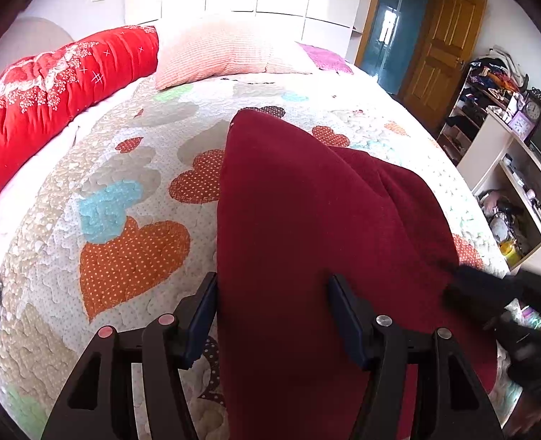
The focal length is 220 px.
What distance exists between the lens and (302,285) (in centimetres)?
10.5

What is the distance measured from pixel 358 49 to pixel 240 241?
2.903 m

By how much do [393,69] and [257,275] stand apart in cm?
348.7

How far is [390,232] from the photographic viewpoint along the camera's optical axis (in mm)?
131

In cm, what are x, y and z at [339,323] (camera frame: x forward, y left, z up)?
(8.9, -3.1, -4.7)

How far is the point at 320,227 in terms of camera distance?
0.401ft

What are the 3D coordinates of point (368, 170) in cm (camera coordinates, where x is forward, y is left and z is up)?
(16.7, -8.1, 4.1)

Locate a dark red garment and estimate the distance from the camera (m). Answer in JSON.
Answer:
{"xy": [312, 242], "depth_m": 0.117}

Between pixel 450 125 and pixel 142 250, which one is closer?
pixel 142 250

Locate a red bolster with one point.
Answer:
(62, 92)

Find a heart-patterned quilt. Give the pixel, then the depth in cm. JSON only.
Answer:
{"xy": [134, 242], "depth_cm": 16.7}

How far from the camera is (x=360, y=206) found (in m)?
0.135

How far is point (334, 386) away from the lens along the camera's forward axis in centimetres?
8.6

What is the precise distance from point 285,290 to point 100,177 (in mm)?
268

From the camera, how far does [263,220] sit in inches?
4.81

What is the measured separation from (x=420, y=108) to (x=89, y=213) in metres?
3.091

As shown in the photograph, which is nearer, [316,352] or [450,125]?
[316,352]

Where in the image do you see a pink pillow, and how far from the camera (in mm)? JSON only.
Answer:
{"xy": [223, 53], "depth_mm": 377}

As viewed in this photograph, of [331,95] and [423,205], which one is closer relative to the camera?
[423,205]

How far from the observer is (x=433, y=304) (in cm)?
10.9

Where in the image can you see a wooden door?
[441, 46]

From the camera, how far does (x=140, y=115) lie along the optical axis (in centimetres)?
31.6
